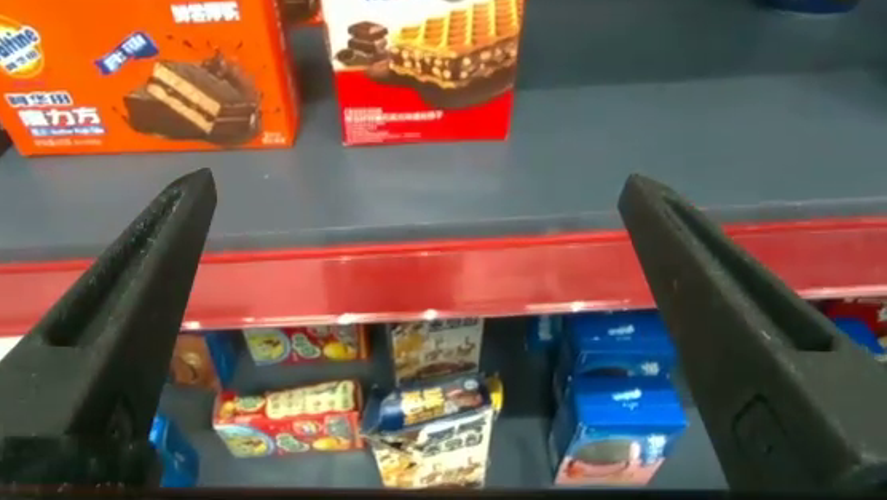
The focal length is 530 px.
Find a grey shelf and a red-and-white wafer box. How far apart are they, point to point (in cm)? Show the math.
Grey shelf: at (584, 165), depth ≈ 28.5 cm
Red-and-white wafer box: at (425, 29), depth ≈ 25.9 cm
Gap across the image ≈ 11.0 cm
Depth gap = 28.5 - 25.9 = 2.6 cm
Distance = √(gap across the image² + depth gap²) = √(11.0² + 2.6²) = 11.3 cm
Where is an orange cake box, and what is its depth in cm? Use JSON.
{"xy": [123, 53], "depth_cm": 26.9}
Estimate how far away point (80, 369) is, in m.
0.072
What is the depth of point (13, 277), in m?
0.257
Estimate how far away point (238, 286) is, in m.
0.256
